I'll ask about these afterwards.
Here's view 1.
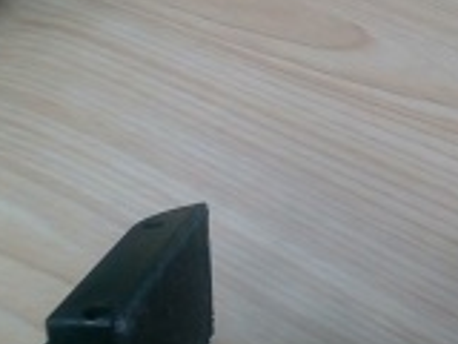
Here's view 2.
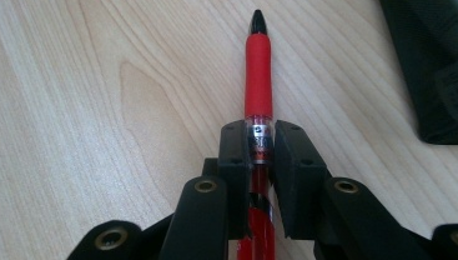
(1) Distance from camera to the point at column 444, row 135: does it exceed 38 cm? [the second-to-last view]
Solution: No.
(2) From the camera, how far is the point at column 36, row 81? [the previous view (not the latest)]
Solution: From where the picture was taken, the point at column 36, row 81 is about 18 cm away.
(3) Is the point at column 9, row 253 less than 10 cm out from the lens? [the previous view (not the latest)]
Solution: No.
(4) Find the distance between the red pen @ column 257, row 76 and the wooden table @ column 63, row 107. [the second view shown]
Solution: The Euclidean distance from the red pen @ column 257, row 76 to the wooden table @ column 63, row 107 measures 9 cm.
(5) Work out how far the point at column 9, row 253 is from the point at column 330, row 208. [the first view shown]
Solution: Measured point to point, the point at column 9, row 253 and the point at column 330, row 208 are 7 cm apart.
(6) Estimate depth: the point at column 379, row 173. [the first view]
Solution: The point at column 379, row 173 has a depth from the camera of 15 cm.
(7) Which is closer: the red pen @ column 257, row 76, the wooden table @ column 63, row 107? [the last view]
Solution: Looking at the red pen @ column 257, row 76 and the wooden table @ column 63, row 107, the camera sits closer to the red pen.
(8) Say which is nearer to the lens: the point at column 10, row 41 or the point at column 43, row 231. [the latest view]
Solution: Between the point at column 43, row 231 and the point at column 10, row 41, the nearer to the camera turns out to be the point at column 43, row 231.
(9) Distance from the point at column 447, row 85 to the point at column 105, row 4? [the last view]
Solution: distance from the point at column 105, row 4 to the point at column 447, row 85 is roughly 16 cm
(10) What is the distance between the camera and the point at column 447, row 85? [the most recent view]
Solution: The camera depth at the point at column 447, row 85 is 9 cm.
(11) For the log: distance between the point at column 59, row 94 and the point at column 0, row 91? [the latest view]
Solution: The point at column 59, row 94 and the point at column 0, row 91 are 3 cm apart.
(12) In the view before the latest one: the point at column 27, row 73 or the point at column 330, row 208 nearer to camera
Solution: Weighing the point at column 27, row 73 against the point at column 330, row 208 for camera distance, the nearer is the point at column 330, row 208.
